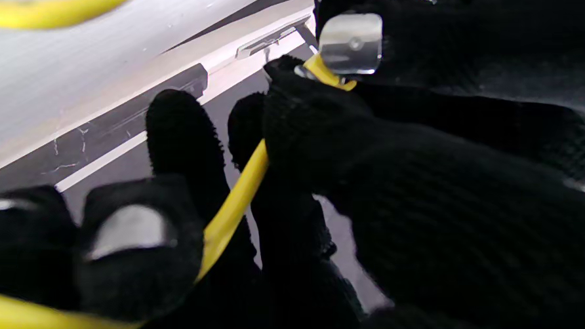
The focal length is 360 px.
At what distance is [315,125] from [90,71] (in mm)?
375

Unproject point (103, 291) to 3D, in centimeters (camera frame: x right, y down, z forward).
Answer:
(-3.2, 2.2, 5.8)

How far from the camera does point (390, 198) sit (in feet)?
0.204

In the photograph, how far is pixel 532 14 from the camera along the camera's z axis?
0.085 m

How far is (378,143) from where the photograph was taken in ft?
0.216

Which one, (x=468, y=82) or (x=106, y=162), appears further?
(x=106, y=162)

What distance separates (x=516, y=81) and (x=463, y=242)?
55 millimetres

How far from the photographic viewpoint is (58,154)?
1.343ft

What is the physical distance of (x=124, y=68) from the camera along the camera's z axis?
44.9 centimetres

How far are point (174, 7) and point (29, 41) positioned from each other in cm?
18.0

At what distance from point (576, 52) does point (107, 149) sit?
0.481 meters

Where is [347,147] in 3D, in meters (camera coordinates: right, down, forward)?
(0.010, -0.003, 0.069)

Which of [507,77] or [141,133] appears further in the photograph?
[141,133]

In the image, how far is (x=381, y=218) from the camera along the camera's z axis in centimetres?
6.3

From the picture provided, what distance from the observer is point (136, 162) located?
47.6 cm

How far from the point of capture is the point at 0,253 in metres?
0.059

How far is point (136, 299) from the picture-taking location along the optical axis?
6.0 cm

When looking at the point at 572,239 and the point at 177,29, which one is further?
the point at 177,29

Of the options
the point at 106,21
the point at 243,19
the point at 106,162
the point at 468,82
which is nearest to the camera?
the point at 468,82

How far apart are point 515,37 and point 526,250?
56 millimetres

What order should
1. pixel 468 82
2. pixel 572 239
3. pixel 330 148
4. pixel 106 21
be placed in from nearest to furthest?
pixel 572 239
pixel 330 148
pixel 468 82
pixel 106 21

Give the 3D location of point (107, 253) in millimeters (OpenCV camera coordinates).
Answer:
(-32, 16, 59)

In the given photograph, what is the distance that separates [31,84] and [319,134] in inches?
12.52
